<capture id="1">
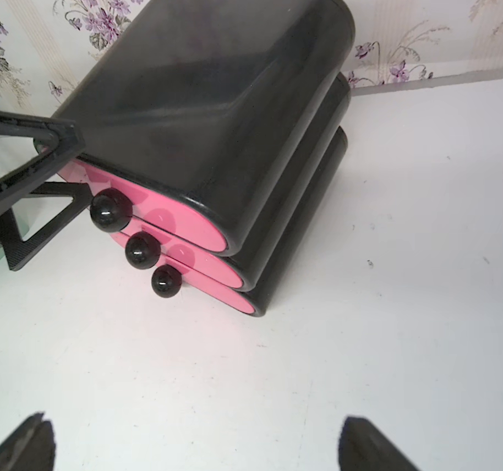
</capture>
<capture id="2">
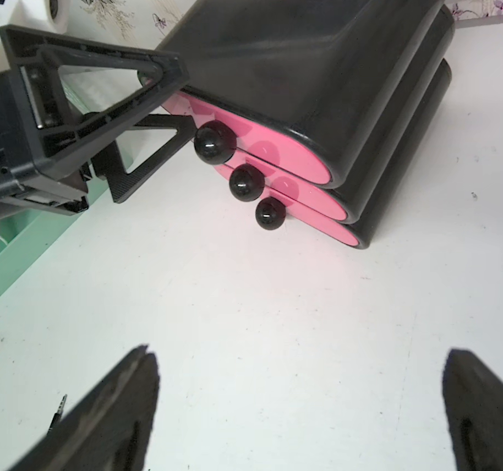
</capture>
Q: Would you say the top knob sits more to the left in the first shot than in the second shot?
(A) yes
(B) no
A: A
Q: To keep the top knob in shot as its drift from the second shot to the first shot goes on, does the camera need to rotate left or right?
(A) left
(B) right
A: A
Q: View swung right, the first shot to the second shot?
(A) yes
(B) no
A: B
